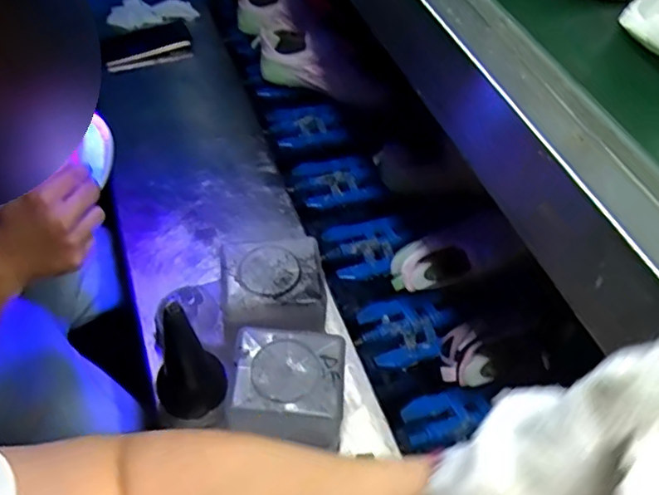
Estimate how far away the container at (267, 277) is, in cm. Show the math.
Opposite edges: (221, 283), (323, 283)
True span: about 11.4 cm
Span in pixels = 323 - 221 = 102 px
Focal length: about 570 px
Distance from the camera = focal length * true span / span in pixels = 570 * 11.4 / 102 = 63.7 cm
